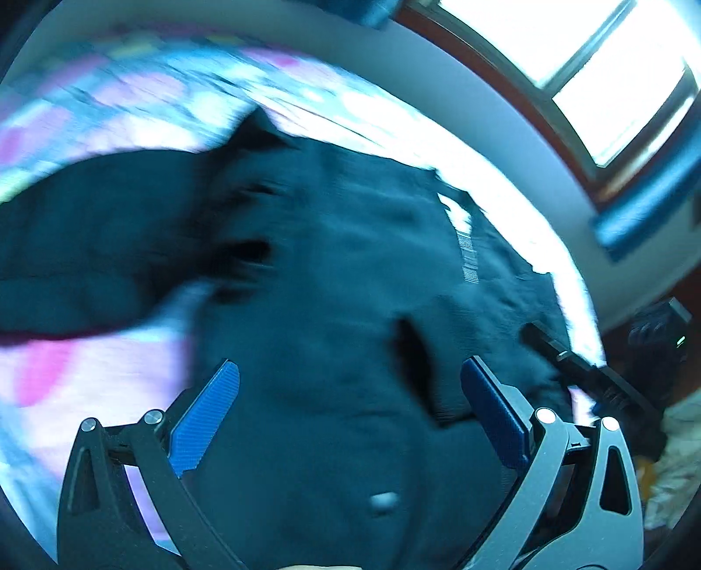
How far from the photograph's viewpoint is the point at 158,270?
143mm

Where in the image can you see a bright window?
(591, 52)

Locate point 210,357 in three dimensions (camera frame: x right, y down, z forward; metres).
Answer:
(-0.081, 0.043, 0.141)

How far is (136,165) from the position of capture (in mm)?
169

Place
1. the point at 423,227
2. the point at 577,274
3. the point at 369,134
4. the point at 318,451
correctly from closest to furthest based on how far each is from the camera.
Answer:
1. the point at 318,451
2. the point at 423,227
3. the point at 369,134
4. the point at 577,274

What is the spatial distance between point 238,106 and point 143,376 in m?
0.332

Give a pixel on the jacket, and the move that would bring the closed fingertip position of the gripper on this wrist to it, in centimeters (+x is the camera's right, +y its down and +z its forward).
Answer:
(329, 264), offset (-1.6, -5.1, 8.4)

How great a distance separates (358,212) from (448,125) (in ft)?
2.238

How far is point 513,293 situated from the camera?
1.148 ft

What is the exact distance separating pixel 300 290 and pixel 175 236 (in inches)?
3.93

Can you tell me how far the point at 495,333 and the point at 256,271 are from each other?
0.887 ft

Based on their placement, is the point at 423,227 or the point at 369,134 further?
the point at 369,134

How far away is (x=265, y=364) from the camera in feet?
0.504

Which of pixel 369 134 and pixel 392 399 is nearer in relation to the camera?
pixel 392 399

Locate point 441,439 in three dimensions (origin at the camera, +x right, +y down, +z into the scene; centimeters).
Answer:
(7.1, 12.0, 17.6)

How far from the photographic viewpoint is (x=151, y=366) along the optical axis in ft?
0.397

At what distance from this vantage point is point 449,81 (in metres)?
0.591

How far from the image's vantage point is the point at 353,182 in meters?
0.292

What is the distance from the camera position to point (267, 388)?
0.486ft
